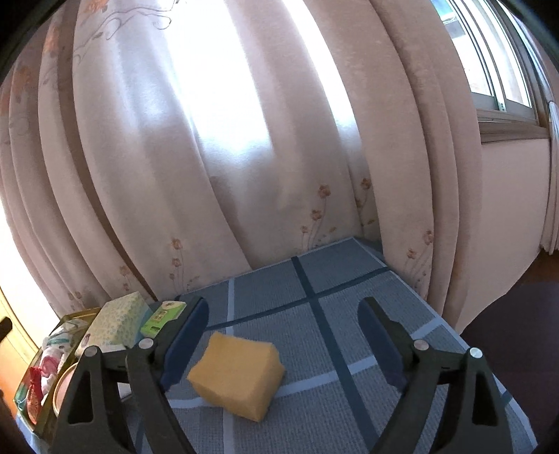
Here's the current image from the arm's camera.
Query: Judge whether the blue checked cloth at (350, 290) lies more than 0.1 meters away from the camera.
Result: Yep.
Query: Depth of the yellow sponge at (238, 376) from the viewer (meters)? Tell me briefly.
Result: Roughly 0.126 meters from the viewpoint.
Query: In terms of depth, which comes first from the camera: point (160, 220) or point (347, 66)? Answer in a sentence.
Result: That's point (347, 66).
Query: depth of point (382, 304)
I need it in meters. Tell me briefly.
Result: Roughly 0.194 meters from the viewpoint.
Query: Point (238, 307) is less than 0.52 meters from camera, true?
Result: Yep.
